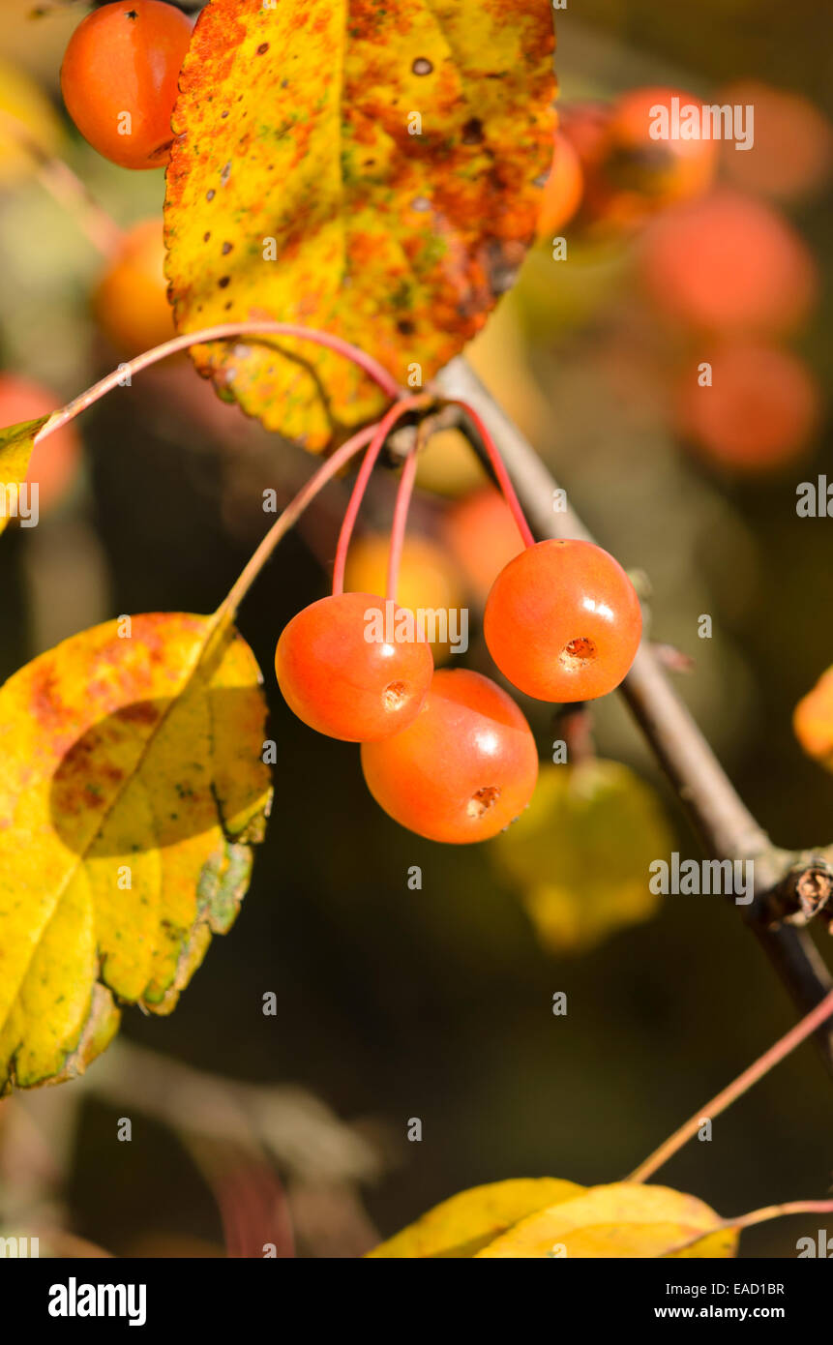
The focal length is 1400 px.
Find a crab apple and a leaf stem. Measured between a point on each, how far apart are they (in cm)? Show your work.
Crab apple: pixel (457, 762), depth ≈ 10.6 cm
Leaf stem: pixel (219, 335), depth ≈ 11.1 cm
Offset in the image plane ≈ 3.8 cm
Depth offset = 11.1 − 10.6 = 0.5 cm
Distance = √(offset in the image plane² + depth offset²) = √(3.8² + 0.5²) = 3.8 cm
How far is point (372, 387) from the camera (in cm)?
11.9
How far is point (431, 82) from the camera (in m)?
0.11
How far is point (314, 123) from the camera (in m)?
0.11
